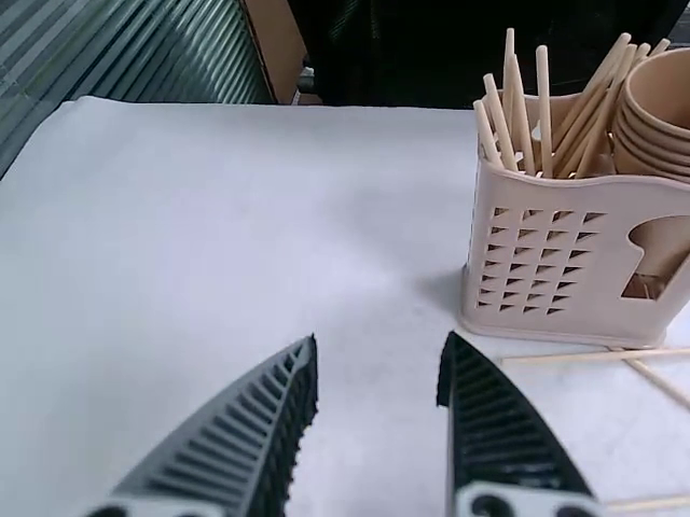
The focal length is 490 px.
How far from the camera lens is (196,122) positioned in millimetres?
543

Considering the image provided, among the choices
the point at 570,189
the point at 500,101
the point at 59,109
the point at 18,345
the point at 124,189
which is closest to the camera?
the point at 570,189

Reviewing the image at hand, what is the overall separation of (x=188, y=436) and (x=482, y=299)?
0.27 m

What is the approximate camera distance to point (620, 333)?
1.094 feet

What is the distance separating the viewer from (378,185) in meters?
0.45

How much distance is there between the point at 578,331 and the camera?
339mm

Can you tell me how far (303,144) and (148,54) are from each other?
1.602 ft

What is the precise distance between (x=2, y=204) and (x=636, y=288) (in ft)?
1.90

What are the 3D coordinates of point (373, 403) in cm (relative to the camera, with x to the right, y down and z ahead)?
(2.0, 10.0, 34.1)

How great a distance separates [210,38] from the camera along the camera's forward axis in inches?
40.26

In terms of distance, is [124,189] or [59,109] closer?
[124,189]

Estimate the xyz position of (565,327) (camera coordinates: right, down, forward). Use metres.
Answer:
(0.152, 0.047, 0.337)

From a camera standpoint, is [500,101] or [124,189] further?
[124,189]

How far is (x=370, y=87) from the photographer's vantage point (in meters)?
0.74

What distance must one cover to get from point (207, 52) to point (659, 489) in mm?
1040

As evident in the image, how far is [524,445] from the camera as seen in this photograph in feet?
0.29

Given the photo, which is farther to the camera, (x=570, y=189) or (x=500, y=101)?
(x=500, y=101)

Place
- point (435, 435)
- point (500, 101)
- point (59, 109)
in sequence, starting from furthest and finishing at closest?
point (59, 109) > point (435, 435) > point (500, 101)

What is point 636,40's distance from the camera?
58.6 cm

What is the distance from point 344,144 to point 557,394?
0.30 meters

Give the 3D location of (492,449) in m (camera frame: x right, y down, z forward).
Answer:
(0.026, 0.034, 0.088)

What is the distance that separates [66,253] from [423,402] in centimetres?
35.2

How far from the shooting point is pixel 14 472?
0.34 meters
